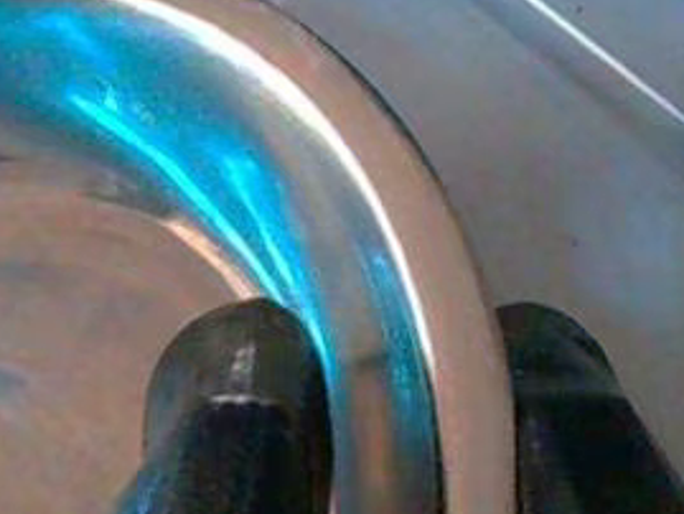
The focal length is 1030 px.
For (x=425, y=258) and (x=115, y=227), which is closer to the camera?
(x=425, y=258)

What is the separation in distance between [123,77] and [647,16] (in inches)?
2.51

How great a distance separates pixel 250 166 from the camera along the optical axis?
0.11 m

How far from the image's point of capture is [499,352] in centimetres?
8.2

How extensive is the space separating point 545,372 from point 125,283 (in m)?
0.07

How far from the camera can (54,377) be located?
0.13m

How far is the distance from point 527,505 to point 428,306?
1.9 centimetres

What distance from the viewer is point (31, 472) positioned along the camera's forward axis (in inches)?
4.77

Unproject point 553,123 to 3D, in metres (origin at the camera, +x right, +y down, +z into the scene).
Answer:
(0.026, -0.016, 0.127)

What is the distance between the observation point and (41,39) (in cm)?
12.7

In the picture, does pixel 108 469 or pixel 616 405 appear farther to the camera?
pixel 108 469

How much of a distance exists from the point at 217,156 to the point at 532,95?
4.1 cm

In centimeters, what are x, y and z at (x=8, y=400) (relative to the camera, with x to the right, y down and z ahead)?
(-4.2, 1.8, 12.9)

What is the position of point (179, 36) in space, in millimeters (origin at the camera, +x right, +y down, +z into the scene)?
(-18, -24, 112)

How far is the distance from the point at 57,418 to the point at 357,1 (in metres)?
0.07

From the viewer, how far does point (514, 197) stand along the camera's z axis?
123mm

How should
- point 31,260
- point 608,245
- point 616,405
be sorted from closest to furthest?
1. point 616,405
2. point 608,245
3. point 31,260

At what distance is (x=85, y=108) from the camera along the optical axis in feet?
0.43

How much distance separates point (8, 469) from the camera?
0.12 meters

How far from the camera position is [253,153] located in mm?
111

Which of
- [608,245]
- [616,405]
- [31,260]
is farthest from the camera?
[31,260]

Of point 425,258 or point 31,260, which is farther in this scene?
point 31,260
